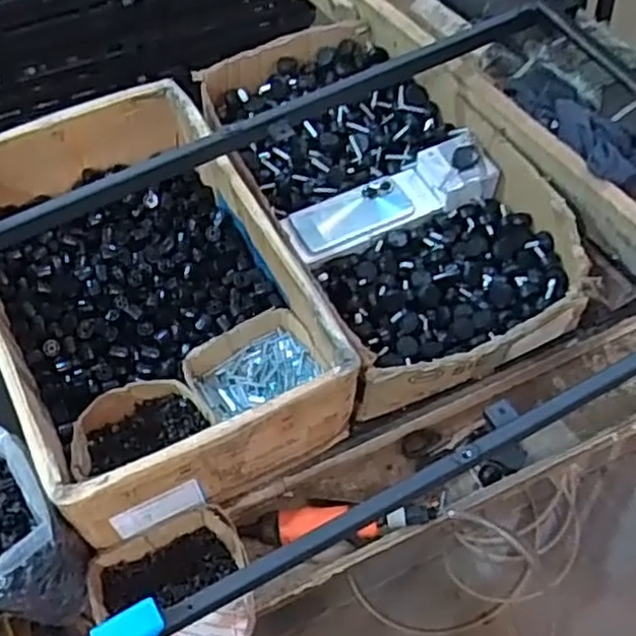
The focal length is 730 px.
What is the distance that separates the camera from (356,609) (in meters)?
1.404

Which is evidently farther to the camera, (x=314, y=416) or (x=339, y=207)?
(x=339, y=207)

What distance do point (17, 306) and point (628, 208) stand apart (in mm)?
768

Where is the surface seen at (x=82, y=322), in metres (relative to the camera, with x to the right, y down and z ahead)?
(-0.304, 0.006, 0.923)

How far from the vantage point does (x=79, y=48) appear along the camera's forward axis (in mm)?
1730

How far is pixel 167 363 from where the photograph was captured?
0.905 metres

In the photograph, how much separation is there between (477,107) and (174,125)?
1.397 feet

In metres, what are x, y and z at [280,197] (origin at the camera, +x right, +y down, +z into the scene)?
(-0.054, -0.172, 1.053)

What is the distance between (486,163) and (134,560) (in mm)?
698

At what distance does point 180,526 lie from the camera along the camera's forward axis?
2.693ft

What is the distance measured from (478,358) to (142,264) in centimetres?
45.2

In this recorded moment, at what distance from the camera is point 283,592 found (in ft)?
2.627

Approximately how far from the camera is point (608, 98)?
1005 mm

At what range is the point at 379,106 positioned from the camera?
115.2 centimetres

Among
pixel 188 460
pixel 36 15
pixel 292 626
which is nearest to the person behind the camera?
pixel 188 460

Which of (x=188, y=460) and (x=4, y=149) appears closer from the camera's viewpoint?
(x=188, y=460)

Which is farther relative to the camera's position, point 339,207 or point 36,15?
point 36,15

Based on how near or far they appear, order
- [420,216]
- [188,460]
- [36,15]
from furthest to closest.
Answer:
[36,15] > [420,216] > [188,460]

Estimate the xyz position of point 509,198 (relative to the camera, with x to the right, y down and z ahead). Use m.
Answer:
(0.263, -0.164, 1.042)

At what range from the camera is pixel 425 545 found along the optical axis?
1486 millimetres

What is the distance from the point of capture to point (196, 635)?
735 mm

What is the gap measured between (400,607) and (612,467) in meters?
0.541

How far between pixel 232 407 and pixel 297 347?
0.370 feet
